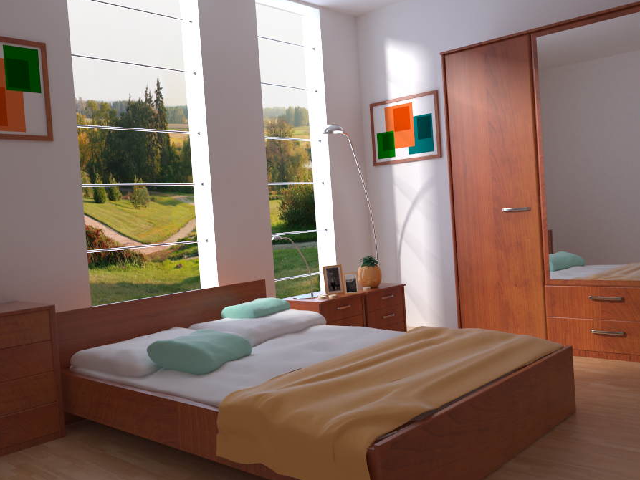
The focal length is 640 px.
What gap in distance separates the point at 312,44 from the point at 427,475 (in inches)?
152

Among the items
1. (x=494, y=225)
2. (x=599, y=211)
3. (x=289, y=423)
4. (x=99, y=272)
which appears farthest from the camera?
(x=99, y=272)

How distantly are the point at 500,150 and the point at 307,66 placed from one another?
184 cm

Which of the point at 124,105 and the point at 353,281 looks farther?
the point at 124,105

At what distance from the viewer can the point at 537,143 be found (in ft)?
12.8

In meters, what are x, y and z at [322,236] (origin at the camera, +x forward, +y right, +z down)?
(5.13, 0.02, -0.03)

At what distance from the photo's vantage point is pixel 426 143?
4.95m

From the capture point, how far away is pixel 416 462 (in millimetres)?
1898

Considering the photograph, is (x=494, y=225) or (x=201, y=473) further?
(x=494, y=225)

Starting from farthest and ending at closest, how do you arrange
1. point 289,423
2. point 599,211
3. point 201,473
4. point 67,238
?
point 599,211 → point 67,238 → point 201,473 → point 289,423

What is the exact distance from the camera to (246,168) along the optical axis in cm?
437

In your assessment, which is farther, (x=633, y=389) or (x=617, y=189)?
(x=617, y=189)

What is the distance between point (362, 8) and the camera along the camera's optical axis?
16.8 feet

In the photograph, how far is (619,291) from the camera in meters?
3.65

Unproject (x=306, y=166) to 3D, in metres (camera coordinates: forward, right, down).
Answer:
(6.97, -0.15, -0.81)

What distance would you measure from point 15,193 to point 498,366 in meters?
2.47

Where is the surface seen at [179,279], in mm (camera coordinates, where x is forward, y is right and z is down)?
(6271, -1387, 385)

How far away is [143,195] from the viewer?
6.06m

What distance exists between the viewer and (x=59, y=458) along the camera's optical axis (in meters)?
2.69

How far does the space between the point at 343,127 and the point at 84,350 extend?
2892 mm

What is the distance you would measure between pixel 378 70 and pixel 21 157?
2.97 m

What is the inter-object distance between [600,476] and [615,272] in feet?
5.77

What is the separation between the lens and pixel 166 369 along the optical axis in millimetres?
2777
